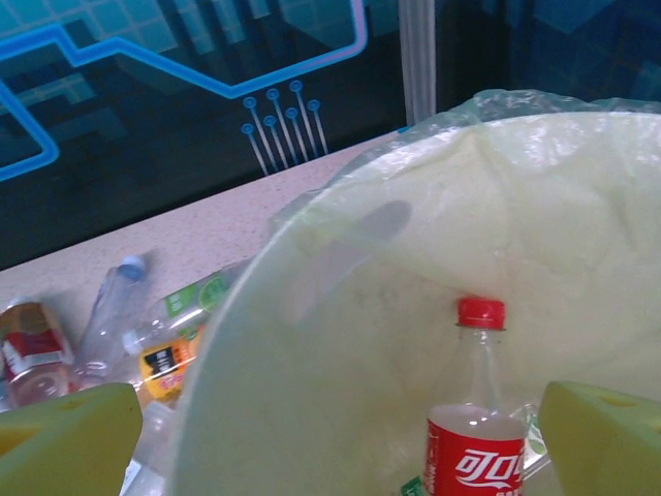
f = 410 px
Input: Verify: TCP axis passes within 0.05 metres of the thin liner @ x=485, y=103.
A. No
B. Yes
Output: A
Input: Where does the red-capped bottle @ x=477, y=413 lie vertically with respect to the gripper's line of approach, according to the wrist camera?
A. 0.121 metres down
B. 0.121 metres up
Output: A
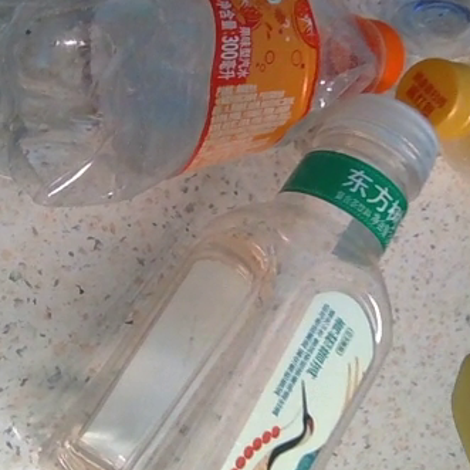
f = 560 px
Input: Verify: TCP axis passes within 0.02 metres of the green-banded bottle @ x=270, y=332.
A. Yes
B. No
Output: B
